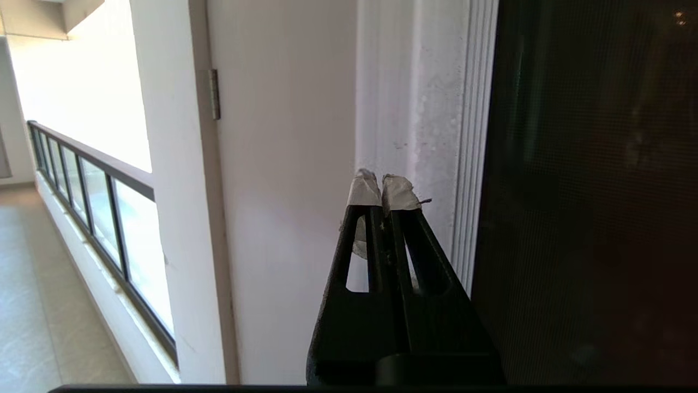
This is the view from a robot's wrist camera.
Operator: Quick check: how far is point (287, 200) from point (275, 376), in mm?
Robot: 395
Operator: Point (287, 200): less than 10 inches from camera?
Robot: No
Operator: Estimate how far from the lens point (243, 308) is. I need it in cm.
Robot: 76.3
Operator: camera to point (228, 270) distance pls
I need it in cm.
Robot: 77.8
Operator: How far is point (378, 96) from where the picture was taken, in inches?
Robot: 16.6
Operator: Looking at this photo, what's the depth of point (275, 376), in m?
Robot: 0.720
